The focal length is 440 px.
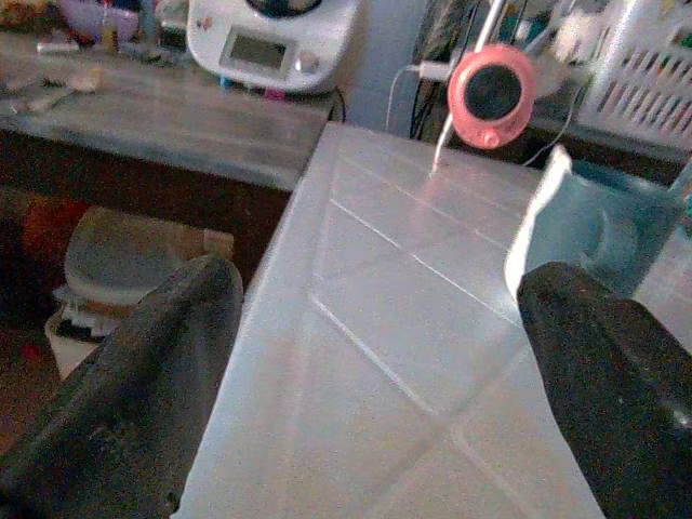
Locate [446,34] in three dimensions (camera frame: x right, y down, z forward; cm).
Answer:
(18.6, -41.0, 81.0)

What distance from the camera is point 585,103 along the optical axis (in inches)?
27.63

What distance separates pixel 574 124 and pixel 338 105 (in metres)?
0.441

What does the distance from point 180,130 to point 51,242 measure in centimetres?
66.3

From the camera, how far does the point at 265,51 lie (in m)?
0.737

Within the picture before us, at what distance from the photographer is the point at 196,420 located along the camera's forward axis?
0.079 meters

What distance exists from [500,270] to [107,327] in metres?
0.728

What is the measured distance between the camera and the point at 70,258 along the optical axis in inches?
33.56

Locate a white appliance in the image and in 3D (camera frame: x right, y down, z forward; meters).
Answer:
[270, 32], at (-0.127, -0.377, 0.741)

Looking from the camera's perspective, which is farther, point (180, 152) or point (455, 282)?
point (180, 152)

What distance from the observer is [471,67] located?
632mm

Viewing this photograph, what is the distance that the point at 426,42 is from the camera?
836mm

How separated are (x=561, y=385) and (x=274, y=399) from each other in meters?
0.107

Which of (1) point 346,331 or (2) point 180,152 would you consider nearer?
(1) point 346,331

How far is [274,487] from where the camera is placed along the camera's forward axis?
132 mm

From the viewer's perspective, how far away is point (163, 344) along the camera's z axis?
6.6 cm

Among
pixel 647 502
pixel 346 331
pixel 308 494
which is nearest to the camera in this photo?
pixel 647 502

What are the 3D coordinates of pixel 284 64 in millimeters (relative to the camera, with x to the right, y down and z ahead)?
(-102, -321, 736)
